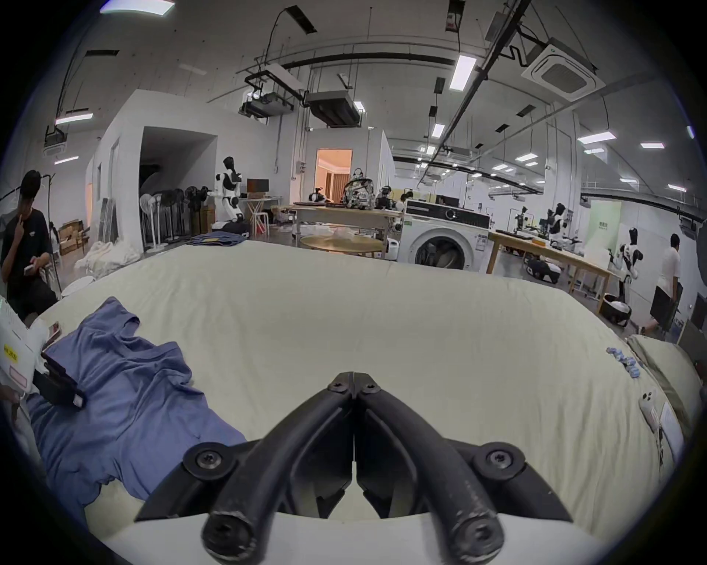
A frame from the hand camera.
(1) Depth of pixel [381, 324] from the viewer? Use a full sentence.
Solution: Looking through the camera, pixel [381, 324] is about 426 mm away.
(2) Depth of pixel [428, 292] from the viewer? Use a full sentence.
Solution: Looking through the camera, pixel [428, 292] is about 591 mm away.
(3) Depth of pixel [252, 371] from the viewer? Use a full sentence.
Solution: Looking through the camera, pixel [252, 371] is about 270 mm away.
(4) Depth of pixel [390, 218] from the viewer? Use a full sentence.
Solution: Looking through the camera, pixel [390, 218] is about 1450 mm away.
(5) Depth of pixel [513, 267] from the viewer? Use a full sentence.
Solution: Looking through the camera, pixel [513, 267] is about 3754 mm away.
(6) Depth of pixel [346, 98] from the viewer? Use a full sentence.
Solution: Looking through the camera, pixel [346, 98] is about 3729 mm away.
